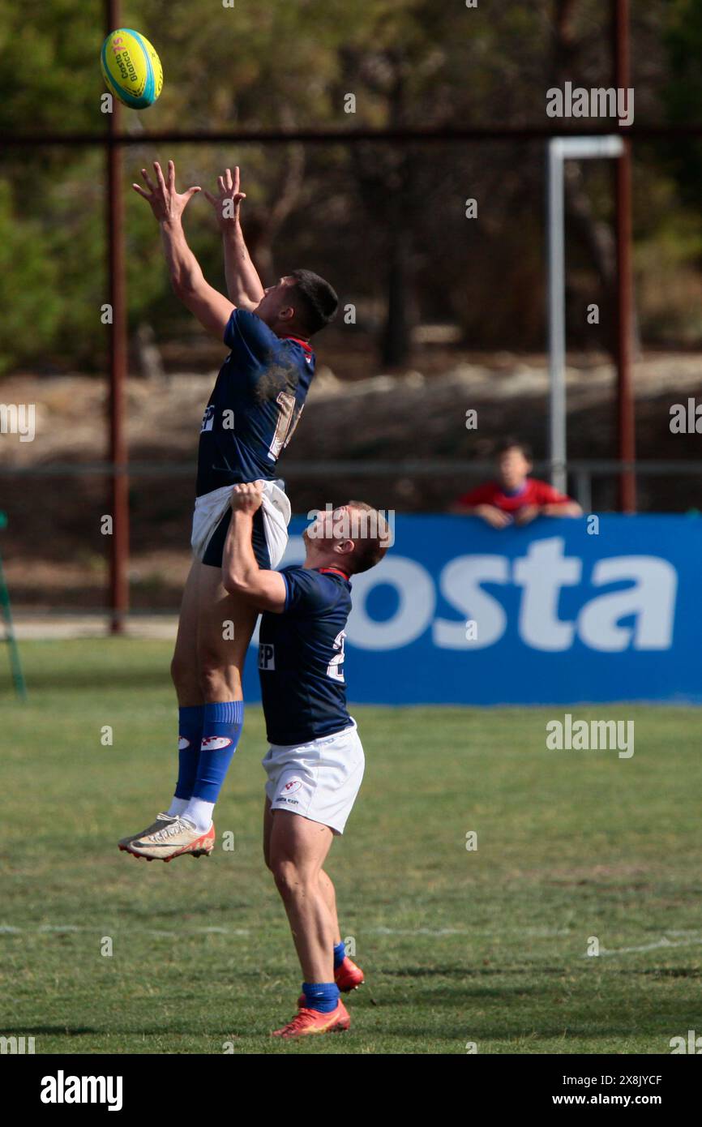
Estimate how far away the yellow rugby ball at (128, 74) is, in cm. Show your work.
Opposite edges: (131, 29), (132, 109)
Actual size ≈ 30.2 cm
Apparent size = sqrt((132 - 131)^2 + (109 - 29)^2) = 80 px
Focal length ≈ 1750 px
Depth = focal length * actual size / apparent size = 1750 * 30.2 / 80 = 660.6 cm
